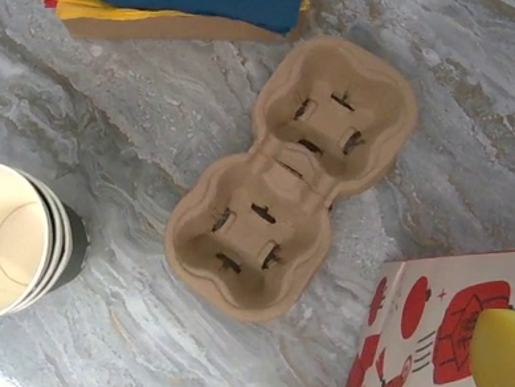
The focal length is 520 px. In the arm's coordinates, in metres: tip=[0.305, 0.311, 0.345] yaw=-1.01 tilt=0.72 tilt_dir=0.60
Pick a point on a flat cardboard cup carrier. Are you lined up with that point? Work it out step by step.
Flat cardboard cup carrier: pixel (291, 176)
Where the gripper would land if lowered vertically: (229, 302)
Offset right in the image ≈ 0.046 m
Offset up in the image ≈ 0.084 m
Image right, in the arm's axes = (cos(yaw), sin(yaw)) = (cos(-1.01), sin(-1.01)) = (0.532, -0.847)
Image up, in the arm's axes = (-sin(yaw), cos(yaw)) = (0.847, 0.532)
Move = offset right × image right + offset up × image up = 0.046 × (0.532, -0.847) + 0.084 × (0.847, 0.532) = (0.096, 0.006) m
New position = tip + move = (0.305, 0.311) + (0.096, 0.006) = (0.401, 0.317) m
Length of the move = √(0.096² + 0.006²) = 0.096 m
Lined up (within 0.02 m)? 0.096 ≥ 0.02, so no
